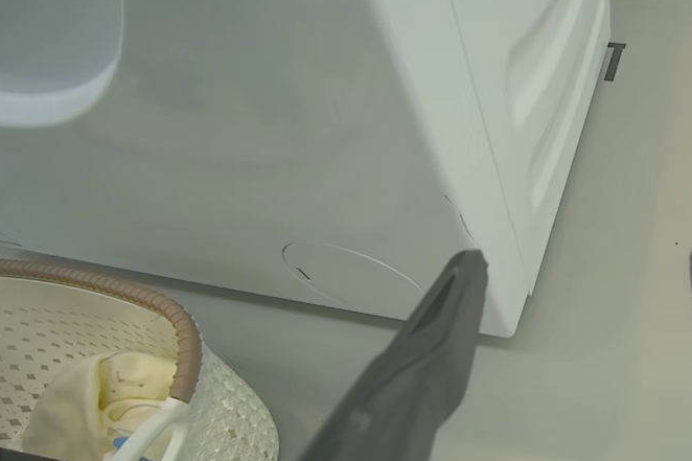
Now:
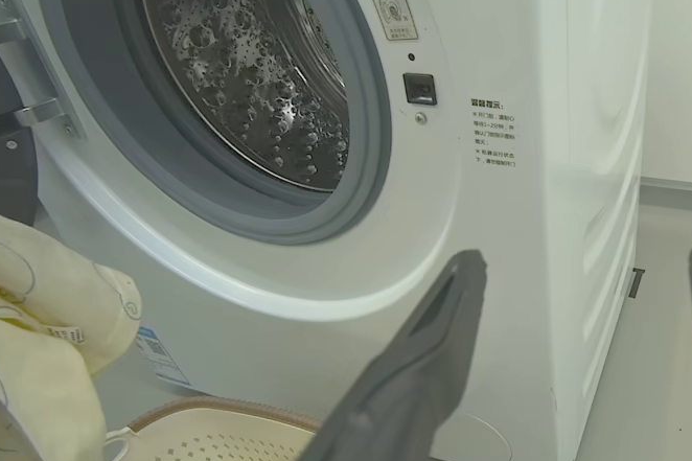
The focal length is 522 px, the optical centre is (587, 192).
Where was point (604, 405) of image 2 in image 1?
[572, 218]
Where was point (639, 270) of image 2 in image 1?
[617, 44]
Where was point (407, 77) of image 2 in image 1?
out of view
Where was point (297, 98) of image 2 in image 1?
out of view
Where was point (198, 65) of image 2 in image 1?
out of view
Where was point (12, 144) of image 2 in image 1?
out of view
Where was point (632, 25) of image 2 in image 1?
out of view
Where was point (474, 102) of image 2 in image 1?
out of view
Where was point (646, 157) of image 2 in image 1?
out of view
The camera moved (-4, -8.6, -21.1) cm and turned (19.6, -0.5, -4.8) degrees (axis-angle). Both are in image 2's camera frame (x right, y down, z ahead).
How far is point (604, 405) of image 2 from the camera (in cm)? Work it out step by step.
Match in image 1: (572, 218)
Lens distortion: small
Without the rotation = (572, 218) rotated by (-19.6, 0.5, 4.8) degrees = (565, 406)
Parallax in x = 565 - 604 = -39 px
Pixels from centre = 565 - 587 = -22 px
Depth = (focal length * move right - pixels from centre * move ahead) / parallax = (522 * (-4) - (-22) * (-21.1)) / (-39) = (-2088 - 464.2) / (-39) = -2552.2 / (-39) = 65.4 cm
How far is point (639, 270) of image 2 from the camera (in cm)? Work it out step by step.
Match in image 1: (617, 44)
Lens distortion: small
Without the rotation = (617, 44) rotated by (-19.6, 0.5, 4.8) degrees = (625, 229)
Parallax in y = 229 - 270 = -41 px
Pixels from centre = 229 - 192 = 37 px
Depth = (focal length * move down - pixels from centre * move ahead) / parallax = (522 * (-8.6) - 37 * (-21.1)) / (-41) = (-4489.2 - (-780.7)) / (-41) = -3708.5 / (-41) = 90.5 cm
